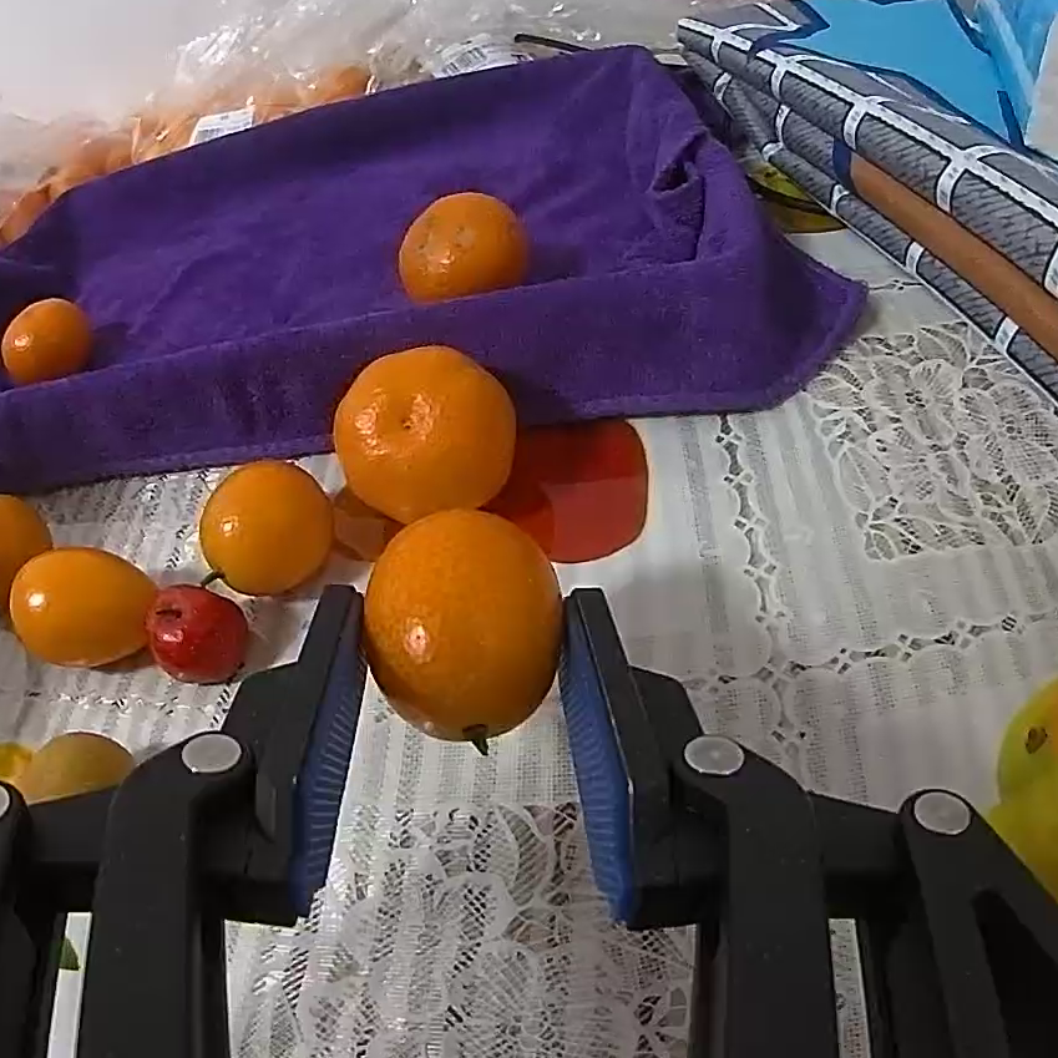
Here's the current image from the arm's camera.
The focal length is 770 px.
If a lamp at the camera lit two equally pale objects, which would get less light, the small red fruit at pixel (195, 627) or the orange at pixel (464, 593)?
the small red fruit
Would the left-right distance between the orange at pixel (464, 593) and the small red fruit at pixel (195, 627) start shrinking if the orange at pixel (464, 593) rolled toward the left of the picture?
yes
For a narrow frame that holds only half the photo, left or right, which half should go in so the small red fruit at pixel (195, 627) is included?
left
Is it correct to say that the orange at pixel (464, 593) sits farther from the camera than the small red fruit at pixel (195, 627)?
no
